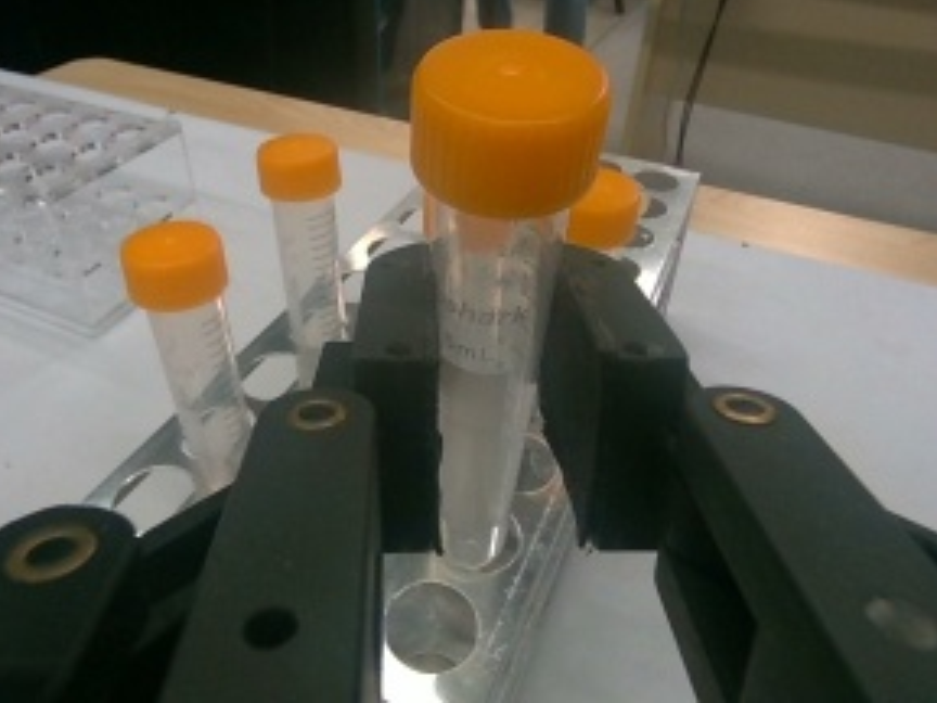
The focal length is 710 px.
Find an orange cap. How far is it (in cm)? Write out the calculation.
Position in the image: (509, 89)
Edges: (414, 123), (603, 123)
Size in pixels = 603 − 414 = 189 px
Physical size ≈ 1.7 cm
Depth = focal length × physical size ÷ size in pixels = 710 × 1.7 ÷ 189 = 6.4 cm
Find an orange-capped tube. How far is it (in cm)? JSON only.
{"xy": [174, 252], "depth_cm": 14.5}
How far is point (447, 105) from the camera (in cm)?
6.1
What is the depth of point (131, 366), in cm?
30.5
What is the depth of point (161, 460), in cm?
17.2
